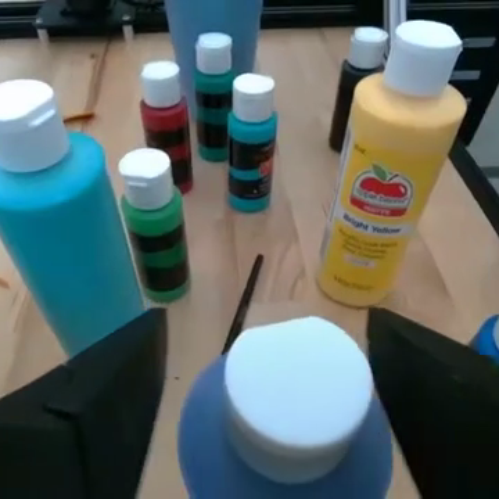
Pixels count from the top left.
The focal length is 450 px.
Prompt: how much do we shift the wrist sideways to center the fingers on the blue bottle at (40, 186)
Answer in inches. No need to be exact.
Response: left: 3 in

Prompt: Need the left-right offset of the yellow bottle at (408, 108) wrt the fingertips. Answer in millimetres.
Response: right: 67 mm

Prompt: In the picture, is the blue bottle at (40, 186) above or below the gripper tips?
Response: above

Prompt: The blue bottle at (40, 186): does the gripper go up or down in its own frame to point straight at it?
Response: up

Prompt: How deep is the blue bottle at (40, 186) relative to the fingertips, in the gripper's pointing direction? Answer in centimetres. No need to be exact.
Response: 6 cm

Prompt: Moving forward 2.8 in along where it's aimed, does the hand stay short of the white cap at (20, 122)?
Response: no

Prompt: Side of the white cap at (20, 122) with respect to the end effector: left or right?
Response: left

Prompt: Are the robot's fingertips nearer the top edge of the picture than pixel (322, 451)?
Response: yes

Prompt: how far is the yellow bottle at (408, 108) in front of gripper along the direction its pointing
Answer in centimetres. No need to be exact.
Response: 11 cm

